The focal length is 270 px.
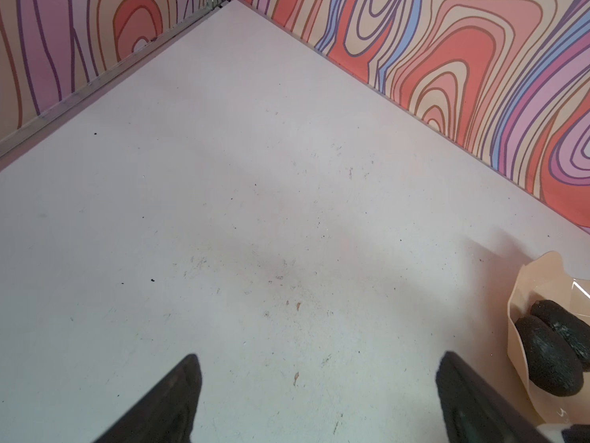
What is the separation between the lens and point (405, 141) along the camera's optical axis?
0.46 m

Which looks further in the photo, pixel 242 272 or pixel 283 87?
pixel 283 87

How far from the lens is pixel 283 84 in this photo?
1.398ft

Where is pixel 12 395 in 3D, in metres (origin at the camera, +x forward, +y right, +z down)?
(0.209, -0.200, 0.116)

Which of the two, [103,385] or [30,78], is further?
[30,78]

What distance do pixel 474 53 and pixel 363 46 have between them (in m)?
0.19

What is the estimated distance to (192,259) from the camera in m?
0.28

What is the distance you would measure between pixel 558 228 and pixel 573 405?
322 mm

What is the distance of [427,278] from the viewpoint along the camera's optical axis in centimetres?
35.1

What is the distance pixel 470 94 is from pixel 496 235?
9.68 inches

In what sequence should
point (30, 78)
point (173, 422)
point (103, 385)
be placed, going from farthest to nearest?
point (30, 78)
point (103, 385)
point (173, 422)

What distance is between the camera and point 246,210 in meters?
0.32

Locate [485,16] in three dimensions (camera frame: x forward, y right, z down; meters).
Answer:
(0.386, 0.296, -0.298)

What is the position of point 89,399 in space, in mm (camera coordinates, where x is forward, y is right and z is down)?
(218, -155, 126)

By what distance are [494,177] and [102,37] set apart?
67.4 cm

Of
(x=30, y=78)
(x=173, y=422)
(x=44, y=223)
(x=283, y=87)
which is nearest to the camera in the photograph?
(x=173, y=422)

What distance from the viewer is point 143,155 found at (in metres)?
0.31

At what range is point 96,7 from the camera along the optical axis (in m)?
0.34

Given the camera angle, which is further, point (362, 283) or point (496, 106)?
point (496, 106)

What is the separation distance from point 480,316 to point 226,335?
1.099 ft

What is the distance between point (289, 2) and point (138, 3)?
24.5 cm

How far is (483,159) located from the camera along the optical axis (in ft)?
1.76

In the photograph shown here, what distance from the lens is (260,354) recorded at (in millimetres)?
261
